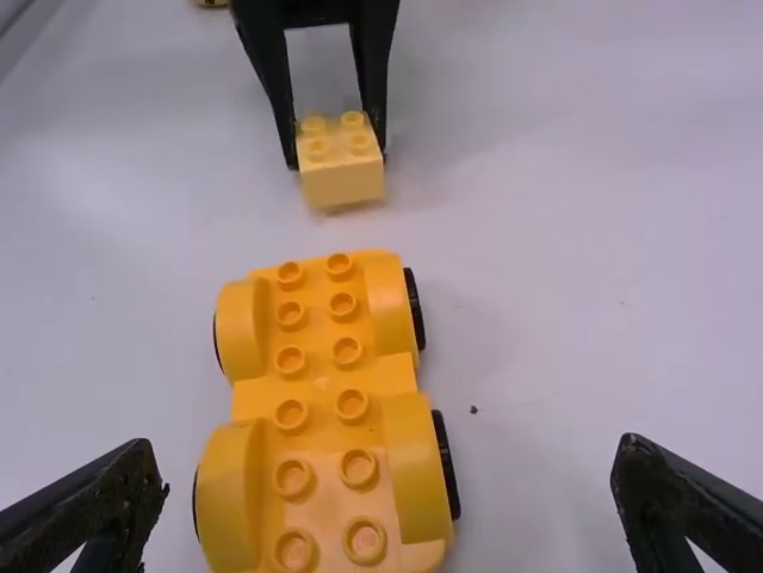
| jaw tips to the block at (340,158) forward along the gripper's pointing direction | 112 millimeters |
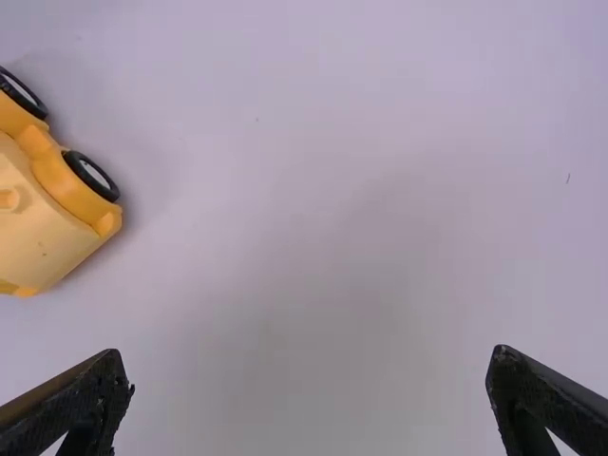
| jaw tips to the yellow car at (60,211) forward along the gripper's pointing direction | 54 millimeters |
